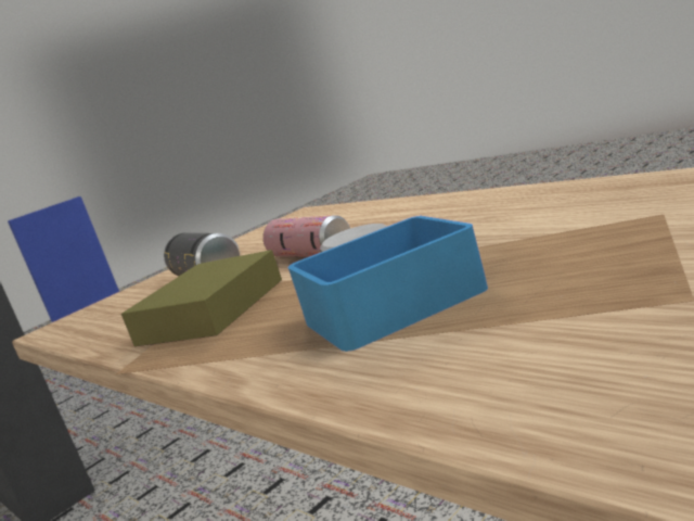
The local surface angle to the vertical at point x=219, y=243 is 0 degrees.
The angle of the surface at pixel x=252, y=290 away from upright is 0 degrees.
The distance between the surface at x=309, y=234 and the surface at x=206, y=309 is 20.5 cm.
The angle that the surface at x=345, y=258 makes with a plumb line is 0 degrees.
